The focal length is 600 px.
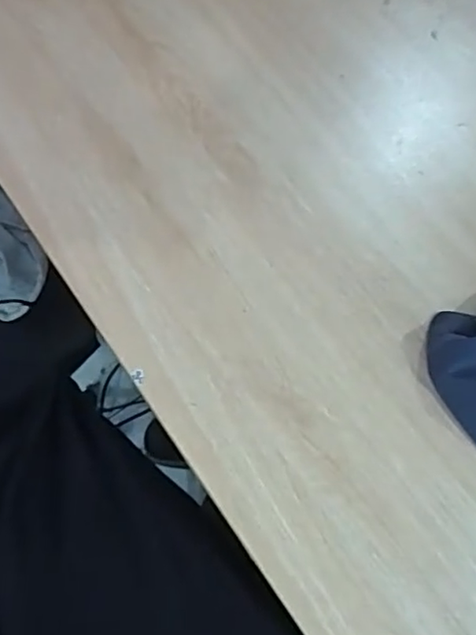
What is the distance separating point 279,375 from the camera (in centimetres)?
42.2

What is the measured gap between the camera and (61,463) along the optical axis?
41.4 cm

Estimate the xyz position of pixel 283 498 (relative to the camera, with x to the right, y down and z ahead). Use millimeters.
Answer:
(29, 115, 397)

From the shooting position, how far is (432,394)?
1.378 feet

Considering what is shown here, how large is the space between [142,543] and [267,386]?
0.131 meters

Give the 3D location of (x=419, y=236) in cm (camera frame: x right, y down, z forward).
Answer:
(13.8, -6.4, 45.8)

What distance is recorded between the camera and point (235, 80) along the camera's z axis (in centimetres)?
50.8

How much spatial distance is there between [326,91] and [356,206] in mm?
116

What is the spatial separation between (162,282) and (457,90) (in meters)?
0.302

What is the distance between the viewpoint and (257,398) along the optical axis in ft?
1.366

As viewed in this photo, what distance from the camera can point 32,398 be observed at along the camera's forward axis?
1.373ft

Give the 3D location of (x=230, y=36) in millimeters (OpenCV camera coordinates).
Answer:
(-7, -258, 524)

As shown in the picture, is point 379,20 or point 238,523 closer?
point 238,523

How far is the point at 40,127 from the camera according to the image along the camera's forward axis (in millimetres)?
488

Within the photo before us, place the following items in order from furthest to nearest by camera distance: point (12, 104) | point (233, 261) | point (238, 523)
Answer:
point (12, 104), point (233, 261), point (238, 523)

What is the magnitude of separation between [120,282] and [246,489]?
0.564 ft

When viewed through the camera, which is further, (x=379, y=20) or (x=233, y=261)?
(x=379, y=20)

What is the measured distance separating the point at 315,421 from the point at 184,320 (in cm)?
11.6

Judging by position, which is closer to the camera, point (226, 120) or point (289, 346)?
point (289, 346)

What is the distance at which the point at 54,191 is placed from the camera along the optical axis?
0.471 metres

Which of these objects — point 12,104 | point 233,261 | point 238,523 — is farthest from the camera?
point 12,104

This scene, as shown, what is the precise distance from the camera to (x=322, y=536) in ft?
1.280

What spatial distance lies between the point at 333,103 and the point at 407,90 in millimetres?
66
